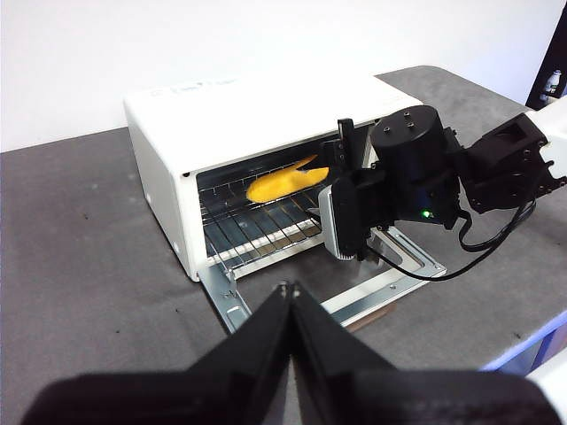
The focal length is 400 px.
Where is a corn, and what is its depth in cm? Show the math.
Pixel: (283, 182)
Edges: (281, 169), (291, 193)
Span in the image = √((291 - 281)² + (193 - 169)²) = 26 px
Physical span ≈ 3.3 cm
Depth = focal length × physical span / span in the image = 400 × 3.3 / 26 = 50.8 cm
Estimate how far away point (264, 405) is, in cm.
8.1
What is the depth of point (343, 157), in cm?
42.3
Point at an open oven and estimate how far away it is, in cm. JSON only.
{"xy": [167, 150], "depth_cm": 43.5}
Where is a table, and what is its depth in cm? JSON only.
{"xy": [81, 247], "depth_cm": 59.2}
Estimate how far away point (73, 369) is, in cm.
45.1
